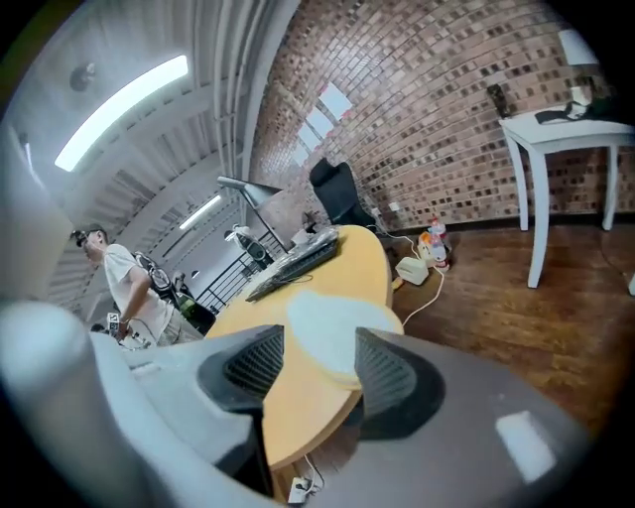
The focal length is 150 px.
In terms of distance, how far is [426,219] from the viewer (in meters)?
1.25

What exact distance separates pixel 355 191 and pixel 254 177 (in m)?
3.07

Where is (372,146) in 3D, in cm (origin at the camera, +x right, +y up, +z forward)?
(47.2, 94.8, 111.9)

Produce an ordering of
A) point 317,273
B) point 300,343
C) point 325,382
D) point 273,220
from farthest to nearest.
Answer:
point 273,220
point 317,273
point 300,343
point 325,382

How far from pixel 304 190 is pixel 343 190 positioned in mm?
1297

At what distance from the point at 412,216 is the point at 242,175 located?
4172 mm

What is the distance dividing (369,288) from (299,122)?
1964 millimetres

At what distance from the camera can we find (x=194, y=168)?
7.266 feet

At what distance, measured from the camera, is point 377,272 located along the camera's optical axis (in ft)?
0.86

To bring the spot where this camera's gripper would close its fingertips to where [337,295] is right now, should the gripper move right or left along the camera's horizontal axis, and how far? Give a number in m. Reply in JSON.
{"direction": "right", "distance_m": 0.043}

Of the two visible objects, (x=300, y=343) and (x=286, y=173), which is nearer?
(x=300, y=343)

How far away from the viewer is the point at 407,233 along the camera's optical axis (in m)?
1.53

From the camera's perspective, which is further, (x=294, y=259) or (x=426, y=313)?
(x=426, y=313)

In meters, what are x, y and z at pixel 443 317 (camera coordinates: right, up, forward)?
(0.742, -0.390, 0.702)

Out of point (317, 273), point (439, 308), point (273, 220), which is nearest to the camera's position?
point (317, 273)

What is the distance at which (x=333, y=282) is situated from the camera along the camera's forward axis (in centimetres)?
33.1

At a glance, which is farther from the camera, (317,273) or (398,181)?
(398,181)

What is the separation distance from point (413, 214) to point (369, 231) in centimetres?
124.2

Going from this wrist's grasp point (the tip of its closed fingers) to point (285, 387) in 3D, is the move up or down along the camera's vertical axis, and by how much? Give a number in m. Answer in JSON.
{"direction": "down", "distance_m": 0.146}

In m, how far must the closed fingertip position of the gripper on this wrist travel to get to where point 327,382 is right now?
0.12

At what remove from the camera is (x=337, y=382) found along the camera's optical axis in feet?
0.47

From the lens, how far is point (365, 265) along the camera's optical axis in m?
0.30

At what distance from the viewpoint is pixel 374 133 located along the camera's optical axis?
101.8 cm

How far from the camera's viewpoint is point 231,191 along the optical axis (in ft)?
13.08

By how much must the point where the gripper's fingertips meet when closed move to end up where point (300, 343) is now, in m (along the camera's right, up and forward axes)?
(-0.027, -0.106, 0.130)

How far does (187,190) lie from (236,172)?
1.42 metres

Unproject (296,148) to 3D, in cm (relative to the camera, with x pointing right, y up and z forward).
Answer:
(-30.8, 139.4, 173.5)
